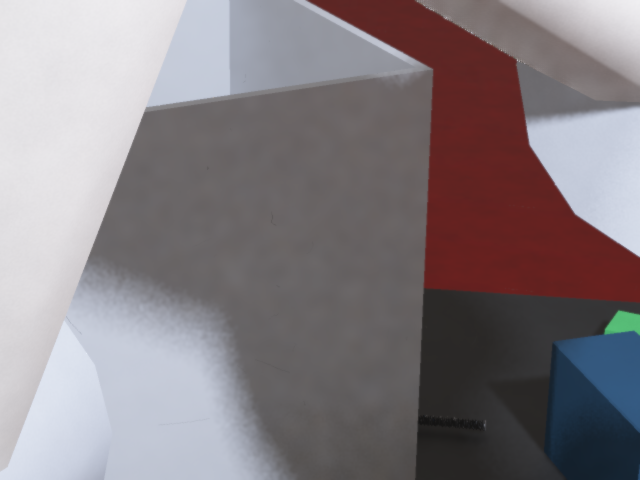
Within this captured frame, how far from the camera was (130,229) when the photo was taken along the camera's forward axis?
25.93 inches

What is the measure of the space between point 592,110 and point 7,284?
0.17 m

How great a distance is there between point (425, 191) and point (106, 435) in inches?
9.05

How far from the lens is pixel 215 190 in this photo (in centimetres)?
67.0

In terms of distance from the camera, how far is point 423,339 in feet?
3.13

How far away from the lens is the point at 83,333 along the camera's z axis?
2.185ft

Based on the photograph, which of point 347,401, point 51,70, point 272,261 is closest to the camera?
point 51,70

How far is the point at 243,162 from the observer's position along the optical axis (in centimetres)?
67.1

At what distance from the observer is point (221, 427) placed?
714 millimetres

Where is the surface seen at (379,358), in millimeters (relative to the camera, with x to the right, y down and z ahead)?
(26, 53, 741)

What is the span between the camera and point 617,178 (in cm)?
47.6

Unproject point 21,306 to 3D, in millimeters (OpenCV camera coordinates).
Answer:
(-78, 17, 438)

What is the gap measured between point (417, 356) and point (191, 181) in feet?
0.49

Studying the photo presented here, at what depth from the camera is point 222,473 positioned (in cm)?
72.4

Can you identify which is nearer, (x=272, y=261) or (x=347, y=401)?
(x=272, y=261)

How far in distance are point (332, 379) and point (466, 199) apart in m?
2.37

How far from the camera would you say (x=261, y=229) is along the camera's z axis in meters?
0.69

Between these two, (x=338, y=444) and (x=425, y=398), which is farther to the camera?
(x=425, y=398)

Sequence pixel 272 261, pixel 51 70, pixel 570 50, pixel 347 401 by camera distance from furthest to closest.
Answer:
1. pixel 347 401
2. pixel 272 261
3. pixel 570 50
4. pixel 51 70

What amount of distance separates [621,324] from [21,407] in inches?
20.81

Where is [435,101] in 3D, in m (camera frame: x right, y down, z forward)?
(0.249, -0.299, 3.601)

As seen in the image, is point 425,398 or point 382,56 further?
point 425,398

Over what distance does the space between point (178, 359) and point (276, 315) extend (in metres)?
0.05
